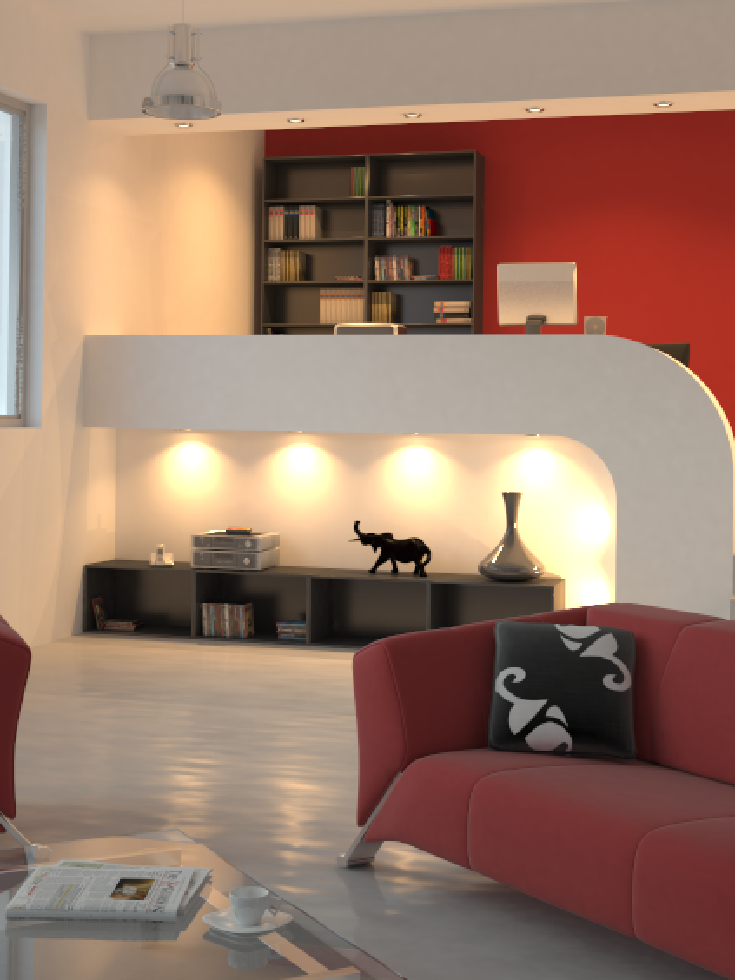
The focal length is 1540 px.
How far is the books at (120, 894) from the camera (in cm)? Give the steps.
Opposite edges: (19, 887), (197, 891)
True span ≈ 37.0 cm
Apparent span = √((197 − 19)² + (891 − 887)²) = 178 px
Depth = focal length × true span / apparent span = 1540 × 37.0 / 178 = 320.1 cm
